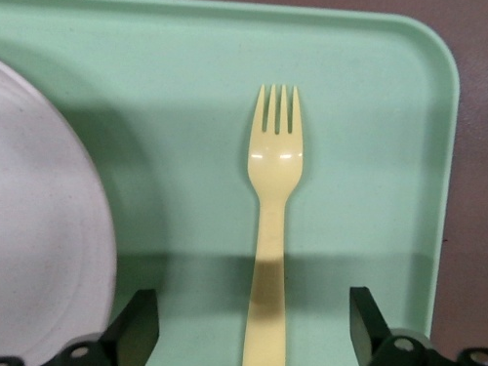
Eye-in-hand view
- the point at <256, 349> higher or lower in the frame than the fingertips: lower
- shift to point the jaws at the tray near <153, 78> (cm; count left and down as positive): 5, -10
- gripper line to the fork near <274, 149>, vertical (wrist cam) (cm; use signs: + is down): -6
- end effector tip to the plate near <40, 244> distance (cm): 11
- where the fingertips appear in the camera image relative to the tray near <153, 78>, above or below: below
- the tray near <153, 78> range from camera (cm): 18
